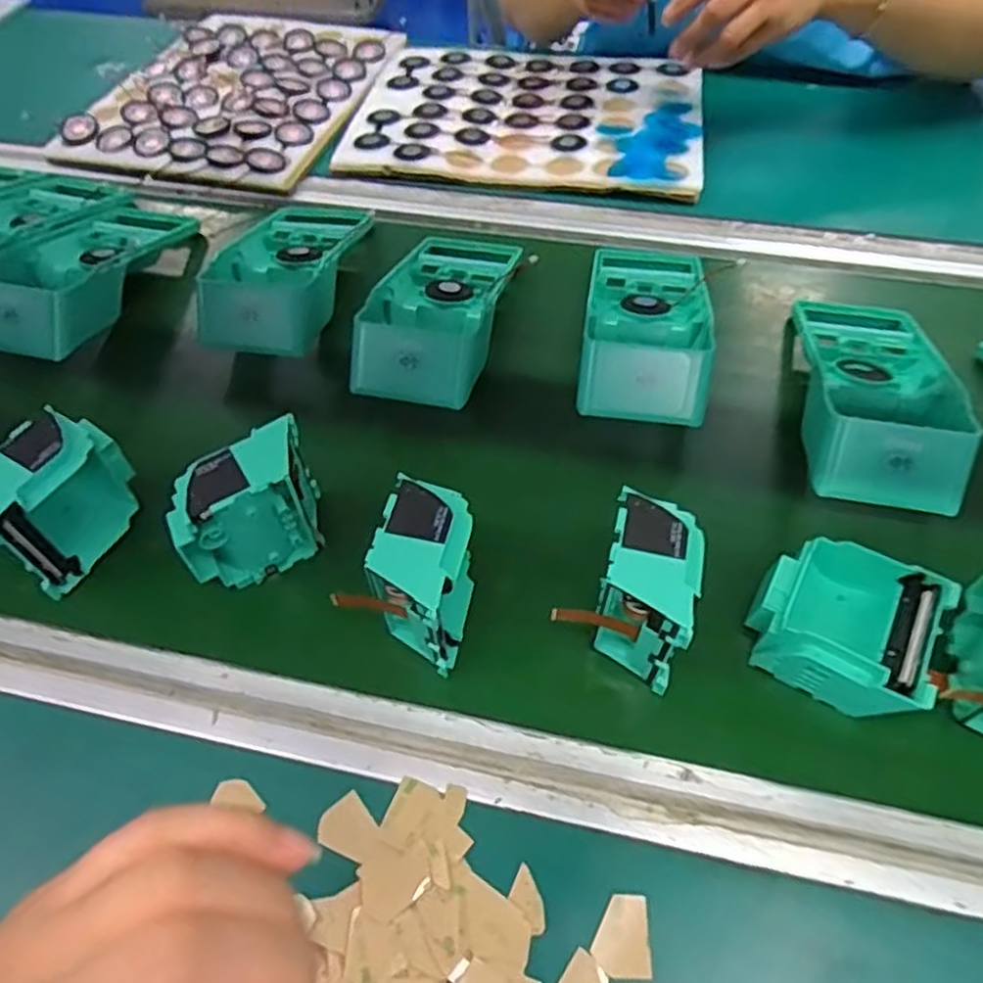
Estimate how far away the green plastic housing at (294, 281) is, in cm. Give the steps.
Endpoints: (200, 342), (370, 215)
Physical span ≈ 15.9 cm
Apparent span = √((370 − 200)² + (342 − 215)²) = 212 px
Focal length ≈ 710 px
Depth = focal length × physical span ÷ apparent span = 710 × 15.9 ÷ 212 = 53.2 cm
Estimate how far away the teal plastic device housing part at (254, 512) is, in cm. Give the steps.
Endpoints: (173, 548), (313, 478)
Physical span ≈ 8.5 cm
Apparent span = √((313 − 173)² + (548 − 478)²) = 157 px
Depth = focal length × physical span ÷ apparent span = 710 × 8.5 ÷ 157 = 38.4 cm
